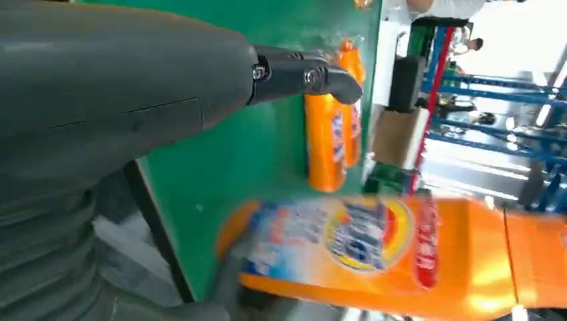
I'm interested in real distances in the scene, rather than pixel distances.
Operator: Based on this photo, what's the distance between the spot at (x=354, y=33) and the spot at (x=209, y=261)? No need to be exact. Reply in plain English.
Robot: About 60 cm, straight-line.
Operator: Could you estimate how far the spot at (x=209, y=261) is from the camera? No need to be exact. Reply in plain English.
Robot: Roughly 43 cm.
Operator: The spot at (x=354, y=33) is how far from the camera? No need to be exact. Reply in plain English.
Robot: 70 cm, roughly.
